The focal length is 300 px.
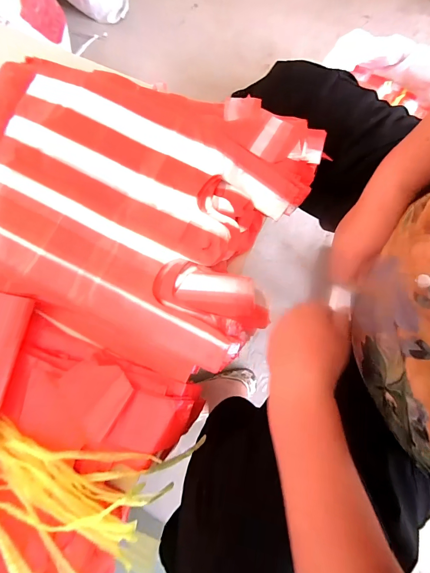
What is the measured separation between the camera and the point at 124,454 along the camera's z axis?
0.425m

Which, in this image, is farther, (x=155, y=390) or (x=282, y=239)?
(x=282, y=239)

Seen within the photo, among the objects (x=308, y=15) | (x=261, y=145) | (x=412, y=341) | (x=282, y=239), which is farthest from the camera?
(x=308, y=15)

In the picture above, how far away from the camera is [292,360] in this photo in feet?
0.999

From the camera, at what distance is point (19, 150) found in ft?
1.432

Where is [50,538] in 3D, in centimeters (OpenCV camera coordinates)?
(-19.0, 28.7, 40.6)

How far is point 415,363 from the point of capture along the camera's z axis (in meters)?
0.215

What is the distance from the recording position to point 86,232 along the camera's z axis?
0.430 meters

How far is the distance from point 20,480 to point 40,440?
0.046 meters

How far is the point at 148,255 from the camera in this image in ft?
1.384

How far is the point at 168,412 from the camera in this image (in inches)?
16.91

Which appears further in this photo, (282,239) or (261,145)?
(282,239)

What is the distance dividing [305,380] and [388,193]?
0.216 metres

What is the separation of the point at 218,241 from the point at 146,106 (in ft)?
0.789

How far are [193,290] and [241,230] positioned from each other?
11.0 cm

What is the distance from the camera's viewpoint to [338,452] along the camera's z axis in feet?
0.886

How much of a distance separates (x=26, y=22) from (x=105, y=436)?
43.57 inches

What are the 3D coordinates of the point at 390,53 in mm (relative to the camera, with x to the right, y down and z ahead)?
(435, -584, 643)

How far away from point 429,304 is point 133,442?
1.259 feet

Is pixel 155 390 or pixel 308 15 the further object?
pixel 308 15

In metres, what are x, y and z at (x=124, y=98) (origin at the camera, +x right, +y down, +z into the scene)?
(-0.137, -0.291, 0.426)

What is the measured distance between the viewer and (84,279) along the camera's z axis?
42.8cm

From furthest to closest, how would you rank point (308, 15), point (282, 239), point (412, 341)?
point (308, 15) → point (282, 239) → point (412, 341)
